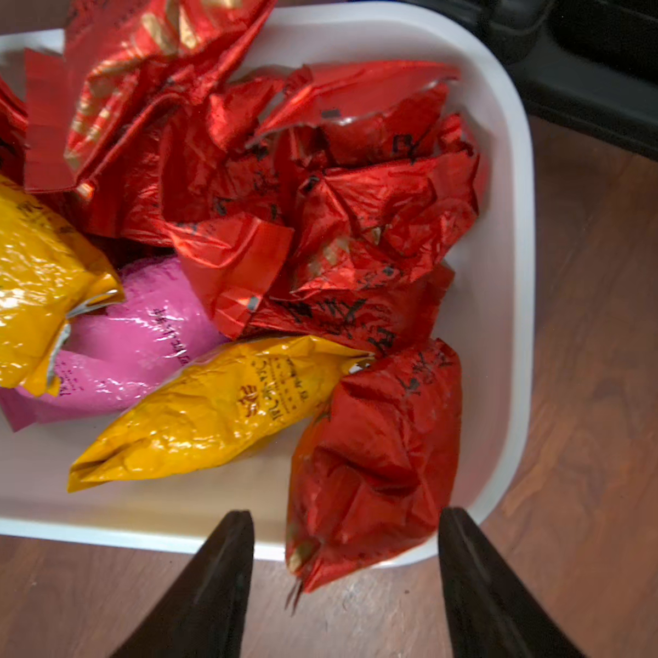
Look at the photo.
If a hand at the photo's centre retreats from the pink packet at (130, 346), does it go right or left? right
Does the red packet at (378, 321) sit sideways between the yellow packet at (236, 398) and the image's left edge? no
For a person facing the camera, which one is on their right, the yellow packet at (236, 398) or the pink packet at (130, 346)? the pink packet
